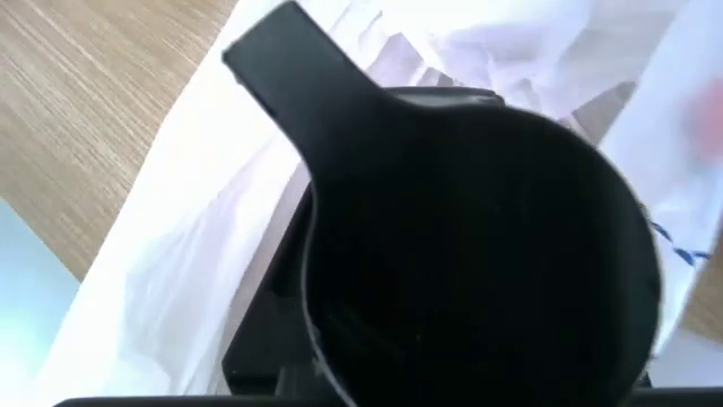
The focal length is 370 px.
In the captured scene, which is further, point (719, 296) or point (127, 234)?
point (127, 234)

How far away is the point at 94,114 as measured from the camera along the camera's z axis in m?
0.262

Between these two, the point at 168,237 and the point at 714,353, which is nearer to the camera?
the point at 714,353

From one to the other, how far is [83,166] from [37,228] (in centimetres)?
5.1

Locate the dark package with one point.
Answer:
(475, 249)

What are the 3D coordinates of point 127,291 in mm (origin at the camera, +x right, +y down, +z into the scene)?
(-152, 58, 239)

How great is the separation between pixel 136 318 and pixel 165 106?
14.7 cm

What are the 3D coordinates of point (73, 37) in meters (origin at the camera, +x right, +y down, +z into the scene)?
(-0.218, -0.125, 0.279)

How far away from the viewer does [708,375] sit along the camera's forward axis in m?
0.172

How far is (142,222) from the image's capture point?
0.237 m

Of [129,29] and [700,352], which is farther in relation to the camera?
[129,29]

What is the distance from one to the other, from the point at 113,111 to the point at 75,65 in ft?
0.182

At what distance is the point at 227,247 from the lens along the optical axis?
224 mm

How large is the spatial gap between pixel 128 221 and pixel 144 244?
2.2 centimetres

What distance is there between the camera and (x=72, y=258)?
24.2cm

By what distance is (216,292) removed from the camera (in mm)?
220

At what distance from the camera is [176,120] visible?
250mm

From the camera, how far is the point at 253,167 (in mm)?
230
